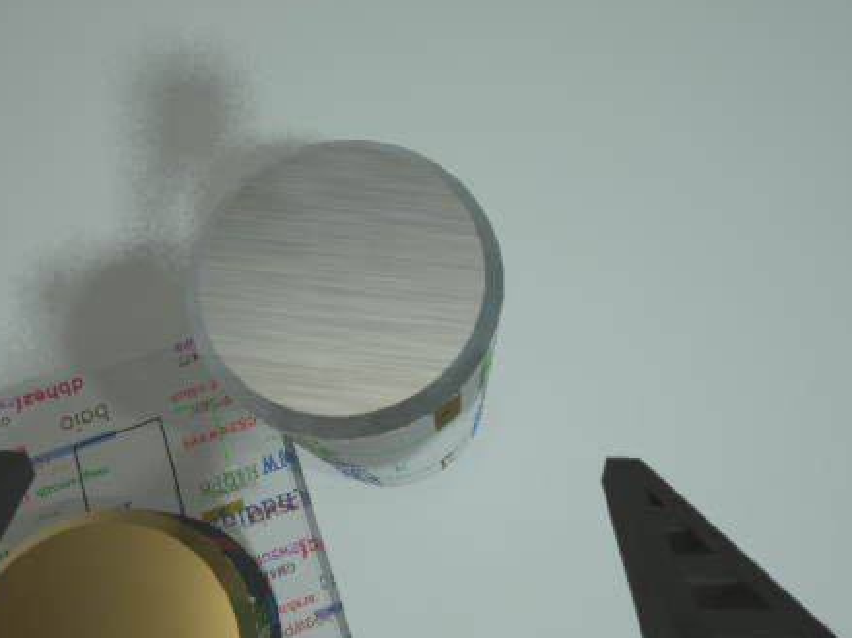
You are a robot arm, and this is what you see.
Taken left-right from the claw, the can seen at (119,635) is located 7 centimetres left.
To be level with the can seen at (119,635), the gripper must still advance 5 centimetres.
Horizontally, the point at (171,580) is offset from the gripper to the left.
To bring the tool in line with the point at (689,390), nudge it right.
The distance from the fingertips to the can seen at (352,305) is 6 centimetres.
